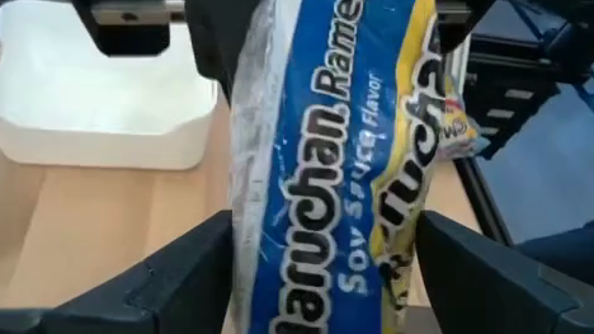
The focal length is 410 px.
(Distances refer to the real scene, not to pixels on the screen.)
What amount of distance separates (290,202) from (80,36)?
0.422 metres

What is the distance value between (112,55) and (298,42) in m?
0.141

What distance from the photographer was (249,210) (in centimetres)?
9.0

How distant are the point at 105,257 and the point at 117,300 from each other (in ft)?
0.984

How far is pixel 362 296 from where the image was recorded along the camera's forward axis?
3.40 inches

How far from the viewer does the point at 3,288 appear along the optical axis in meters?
0.296

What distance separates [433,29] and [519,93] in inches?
24.74

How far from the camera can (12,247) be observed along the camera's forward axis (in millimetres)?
315

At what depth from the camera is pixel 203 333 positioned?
0.080 m

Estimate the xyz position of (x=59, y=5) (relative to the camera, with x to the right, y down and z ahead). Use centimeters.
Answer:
(-23.0, -15.6, 38.4)

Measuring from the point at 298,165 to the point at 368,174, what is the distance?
0.048ft

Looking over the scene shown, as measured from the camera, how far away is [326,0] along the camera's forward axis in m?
0.092

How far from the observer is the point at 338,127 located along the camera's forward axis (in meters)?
0.087

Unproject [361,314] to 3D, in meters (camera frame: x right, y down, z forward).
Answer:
(0.013, 0.031, 0.086)

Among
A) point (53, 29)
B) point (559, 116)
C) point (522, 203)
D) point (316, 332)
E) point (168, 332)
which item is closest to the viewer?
point (168, 332)

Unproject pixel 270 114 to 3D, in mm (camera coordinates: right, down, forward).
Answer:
(-6, -11, 89)

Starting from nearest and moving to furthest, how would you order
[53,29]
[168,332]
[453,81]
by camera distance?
[168,332] < [53,29] < [453,81]

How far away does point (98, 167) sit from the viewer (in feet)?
1.222

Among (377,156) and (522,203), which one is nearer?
(377,156)

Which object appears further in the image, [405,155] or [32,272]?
[32,272]

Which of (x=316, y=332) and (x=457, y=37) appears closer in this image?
(x=316, y=332)

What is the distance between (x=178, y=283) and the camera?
0.219 ft

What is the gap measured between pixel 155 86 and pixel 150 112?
3.6 cm
